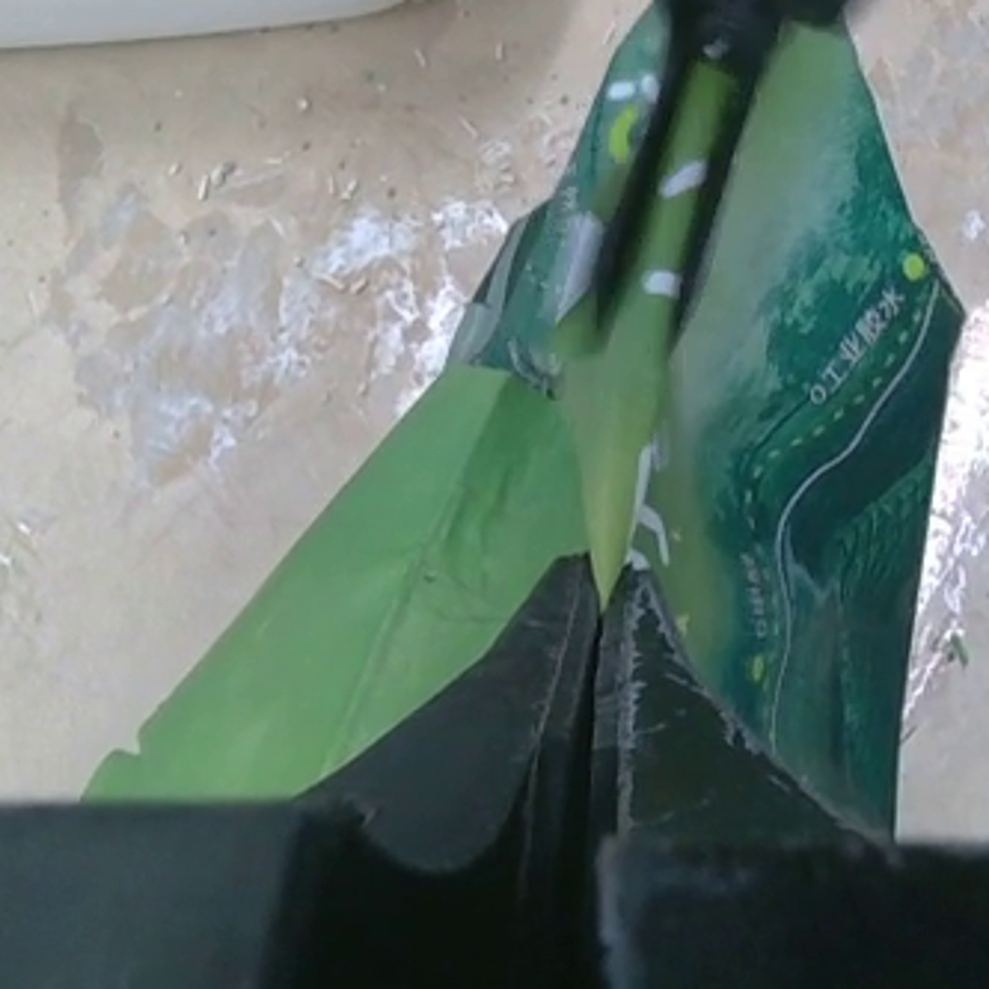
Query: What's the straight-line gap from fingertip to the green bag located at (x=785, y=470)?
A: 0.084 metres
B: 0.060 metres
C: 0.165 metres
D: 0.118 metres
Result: B
